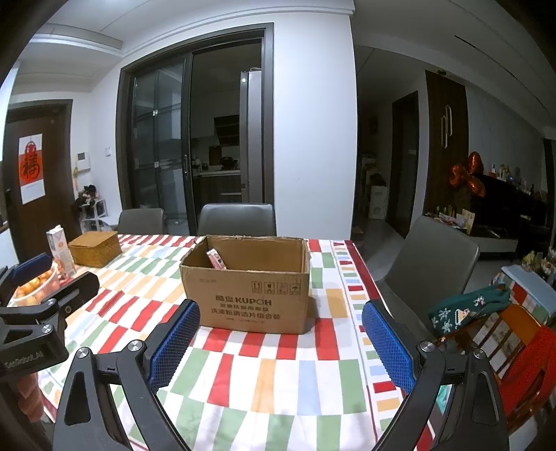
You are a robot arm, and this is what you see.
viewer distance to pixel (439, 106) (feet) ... 5.3
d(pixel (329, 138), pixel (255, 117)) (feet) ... 2.0
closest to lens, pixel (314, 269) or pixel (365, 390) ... pixel (365, 390)
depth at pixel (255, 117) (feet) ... 4.9
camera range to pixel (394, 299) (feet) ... 2.6
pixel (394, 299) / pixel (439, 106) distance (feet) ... 7.9
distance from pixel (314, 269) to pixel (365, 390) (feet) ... 1.3
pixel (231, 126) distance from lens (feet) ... 11.0
